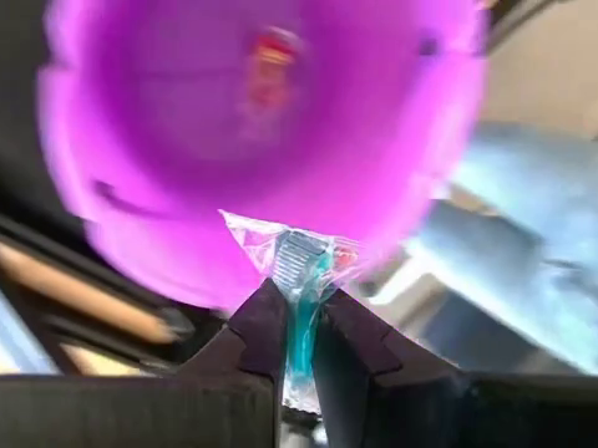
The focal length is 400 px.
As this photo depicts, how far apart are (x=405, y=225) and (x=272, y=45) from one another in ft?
0.48

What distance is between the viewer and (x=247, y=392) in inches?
1.34

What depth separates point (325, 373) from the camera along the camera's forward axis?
0.266ft

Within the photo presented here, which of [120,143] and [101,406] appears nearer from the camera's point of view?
[101,406]

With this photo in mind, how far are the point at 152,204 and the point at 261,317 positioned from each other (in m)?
0.17

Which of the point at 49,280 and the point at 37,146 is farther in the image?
the point at 49,280

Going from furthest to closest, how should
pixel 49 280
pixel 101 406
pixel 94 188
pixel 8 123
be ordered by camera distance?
pixel 49 280, pixel 8 123, pixel 94 188, pixel 101 406

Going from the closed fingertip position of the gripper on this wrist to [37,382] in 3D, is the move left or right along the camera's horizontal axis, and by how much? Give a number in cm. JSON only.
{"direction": "left", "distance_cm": 2.2}

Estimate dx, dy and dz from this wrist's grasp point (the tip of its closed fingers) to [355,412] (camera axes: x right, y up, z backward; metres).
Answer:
(0.009, -0.011, 0.043)

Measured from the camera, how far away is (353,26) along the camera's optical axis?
0.740 feet

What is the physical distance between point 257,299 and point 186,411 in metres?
0.05

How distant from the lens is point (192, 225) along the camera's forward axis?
234 mm

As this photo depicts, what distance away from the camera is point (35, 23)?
0.21m

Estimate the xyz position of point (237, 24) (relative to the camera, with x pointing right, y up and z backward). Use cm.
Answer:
(-3.9, 12.4, -24.8)

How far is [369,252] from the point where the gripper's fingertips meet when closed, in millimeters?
107

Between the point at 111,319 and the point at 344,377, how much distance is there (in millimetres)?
287

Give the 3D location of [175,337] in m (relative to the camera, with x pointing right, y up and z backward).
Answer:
(-0.105, -0.096, -0.330)

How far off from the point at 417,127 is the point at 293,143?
0.331ft

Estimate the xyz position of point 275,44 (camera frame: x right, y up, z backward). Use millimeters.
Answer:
(-16, 117, -261)

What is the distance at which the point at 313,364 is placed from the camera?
0.09 metres

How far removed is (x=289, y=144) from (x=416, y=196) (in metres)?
0.11

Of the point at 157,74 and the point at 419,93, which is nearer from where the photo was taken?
the point at 419,93

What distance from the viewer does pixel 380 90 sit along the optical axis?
0.23m

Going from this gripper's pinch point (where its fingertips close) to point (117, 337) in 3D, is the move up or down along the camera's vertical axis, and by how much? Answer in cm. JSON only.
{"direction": "down", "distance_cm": 7.2}

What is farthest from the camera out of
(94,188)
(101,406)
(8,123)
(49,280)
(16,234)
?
(49,280)

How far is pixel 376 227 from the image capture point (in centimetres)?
21.6

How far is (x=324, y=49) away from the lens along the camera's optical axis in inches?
10.18
